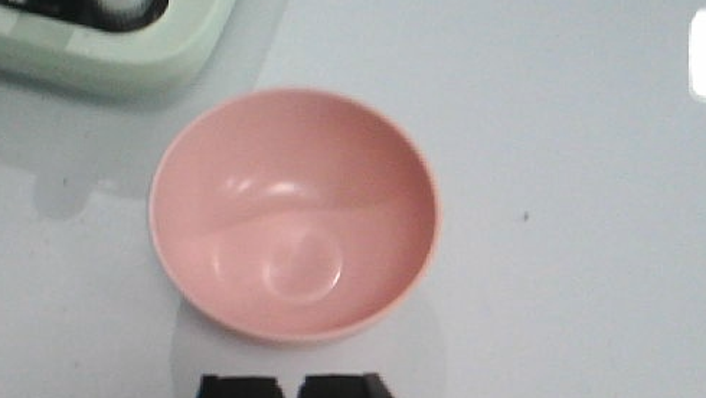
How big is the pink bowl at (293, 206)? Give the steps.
Physical size ≈ 13.3 cm
Edges: (150, 215), (438, 215)
Size in pixels = 438 - 150 = 288 px
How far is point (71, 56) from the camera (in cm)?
37.1
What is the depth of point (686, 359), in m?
0.36
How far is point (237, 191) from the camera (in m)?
0.38
